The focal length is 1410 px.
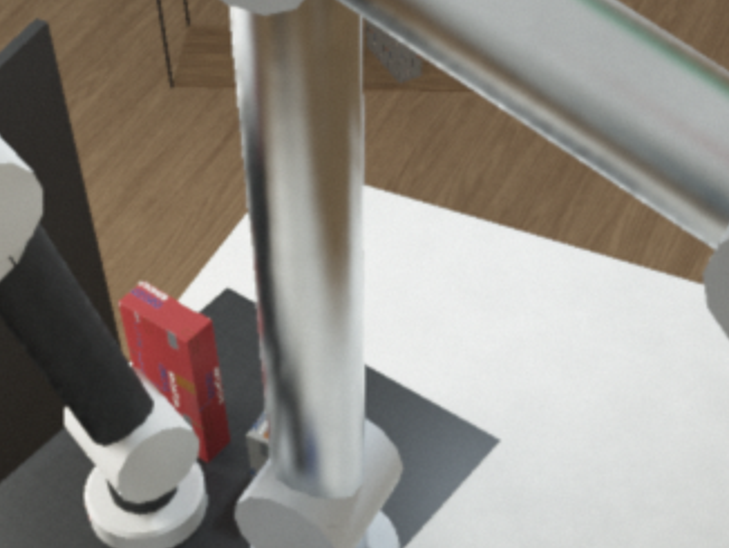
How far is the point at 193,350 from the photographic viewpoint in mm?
1344

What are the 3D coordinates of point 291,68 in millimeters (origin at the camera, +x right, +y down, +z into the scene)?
(-46, -129, 885)

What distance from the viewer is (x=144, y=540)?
1361mm

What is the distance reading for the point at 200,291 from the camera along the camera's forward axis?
5.394 ft

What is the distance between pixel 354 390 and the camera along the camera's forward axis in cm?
113.6

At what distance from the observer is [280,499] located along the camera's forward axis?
3.957ft

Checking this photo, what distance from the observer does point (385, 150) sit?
9.625 feet

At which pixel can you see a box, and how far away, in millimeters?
(177, 361), 1365 millimeters

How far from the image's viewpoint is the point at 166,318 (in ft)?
4.436

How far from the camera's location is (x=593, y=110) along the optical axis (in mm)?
774
